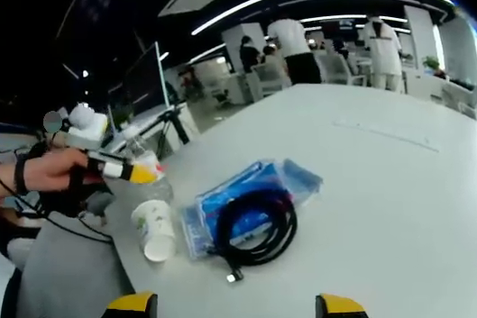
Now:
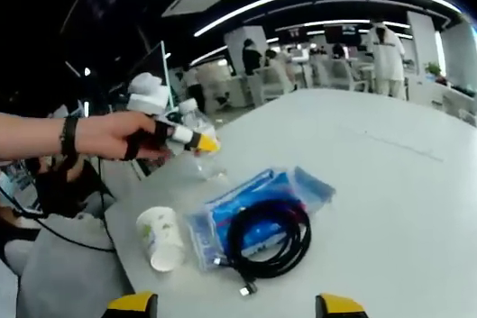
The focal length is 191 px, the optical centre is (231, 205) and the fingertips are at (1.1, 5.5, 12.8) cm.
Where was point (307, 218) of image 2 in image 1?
[293, 207]
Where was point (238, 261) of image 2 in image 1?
[225, 249]
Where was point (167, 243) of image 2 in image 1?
[159, 234]
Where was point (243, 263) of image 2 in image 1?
[230, 251]
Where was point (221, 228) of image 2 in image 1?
[210, 219]
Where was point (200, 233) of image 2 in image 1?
[191, 224]
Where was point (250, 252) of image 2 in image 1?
[238, 241]
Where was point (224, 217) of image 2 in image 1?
[214, 208]
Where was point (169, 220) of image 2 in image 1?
[162, 212]
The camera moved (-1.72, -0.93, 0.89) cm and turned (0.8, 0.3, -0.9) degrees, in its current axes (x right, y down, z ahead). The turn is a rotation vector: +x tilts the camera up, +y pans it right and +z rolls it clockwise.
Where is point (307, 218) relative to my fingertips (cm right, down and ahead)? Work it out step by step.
Same point in image 1: (293, 207)
Lens distortion: too large to triangulate
Depth ≈ 23.2 cm
Right of the camera ≈ 9.7 cm
Down from the camera ≈ 1.7 cm
From the fingertips = (right, down, depth) - fingertips = (9.7, 1.7, 23.2) - (1.1, 5.5, 12.8) = (8.6, -3.8, 10.4) cm
Between the fingers? no
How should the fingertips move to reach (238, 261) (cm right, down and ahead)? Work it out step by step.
Same point in image 1: (225, 249)
Lens distortion: small
Without the rotation = (225, 249) rotated by (-0.8, -0.3, 0.9) degrees = (223, 252)
Shift in x = 223 - 238 = -15 px
Pixels from centre = 223 - 231 = -8 px
Depth = (focal length × move right - pixels from centre × move ahead) / shift = (191 × (-1.72) - (-8) × 0.89) / (-15) = (-328.52 - (-7.12)) / (-15) = -321.4 / (-15) = 21.4 cm
Right of the camera ≈ 0.8 cm
Down from the camera ≈ 6.6 cm
From the fingertips = (right, down, depth) - fingertips = (0.8, 6.6, 21.4) - (1.1, 5.5, 12.8) = (-0.3, 1.1, 8.6) cm
Between the fingers? no
